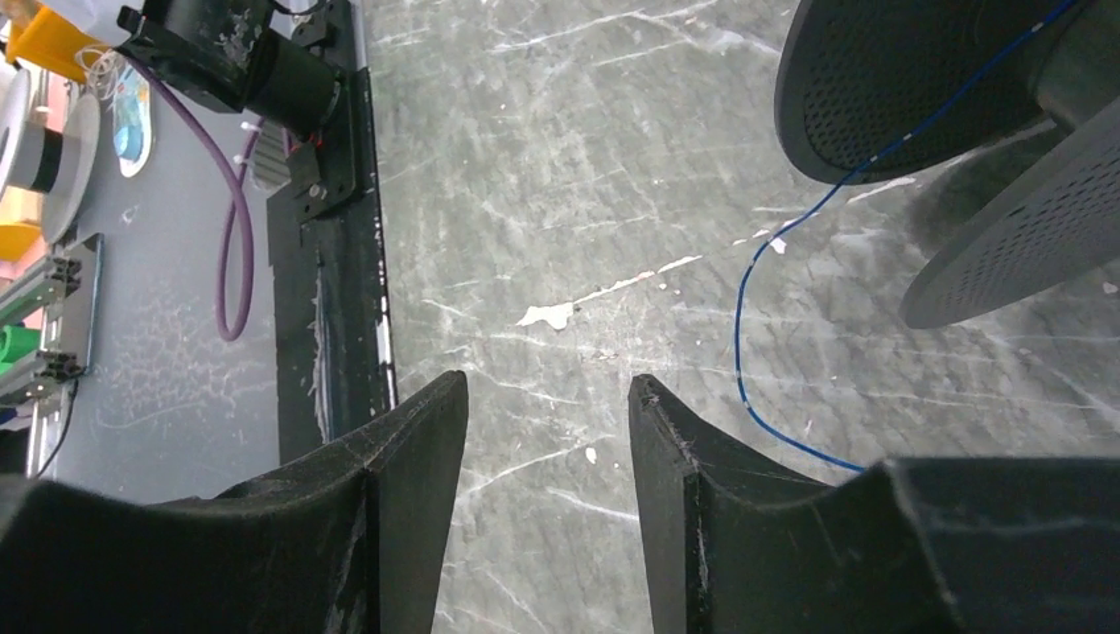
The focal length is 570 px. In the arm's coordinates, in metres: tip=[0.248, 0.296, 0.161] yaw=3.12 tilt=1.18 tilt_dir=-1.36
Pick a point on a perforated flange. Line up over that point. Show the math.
Perforated flange: pixel (880, 58)
Where the gripper would land: (715, 420)
Error right in the image ≈ 0.088 m
Error up in the image ≈ 0.105 m
Image right, in the arm's axes = (cos(yaw), sin(yaw)) = (cos(3.12), sin(3.12)) = (-1.000, 0.022)
Image up, in the arm's axes = (-sin(yaw), cos(yaw)) = (-0.022, -1.000)
Move = error right × image right + error up × image up = 0.088 × (-1.000, 0.022) + 0.105 × (-0.022, -1.000) = (-0.090, -0.103) m
Goal = tip + move = (0.248, 0.296) + (-0.090, -0.103) = (0.158, 0.193) m
Length of the move = √((-0.090)² + (-0.103)²) = 0.137 m
Lined up already (within 0.02 m)? 0.137 ≥ 0.02, so no
